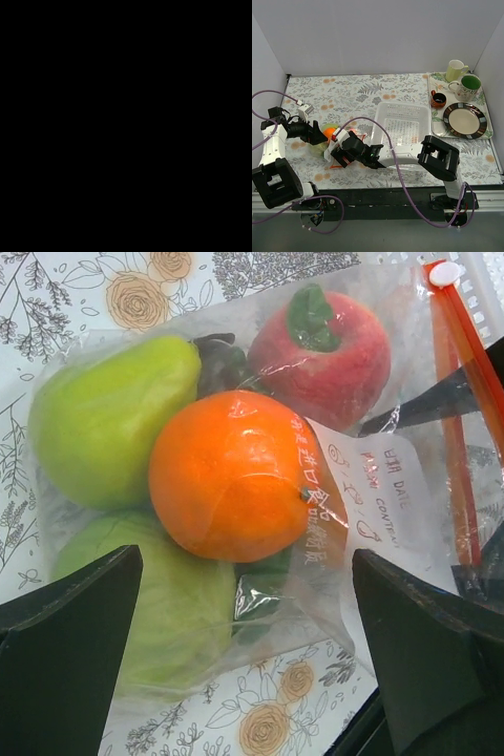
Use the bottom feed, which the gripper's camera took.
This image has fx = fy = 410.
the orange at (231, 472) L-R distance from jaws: 0.5 cm left
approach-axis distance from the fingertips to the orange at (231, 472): 2.4 cm
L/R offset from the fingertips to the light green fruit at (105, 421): 5.9 cm left
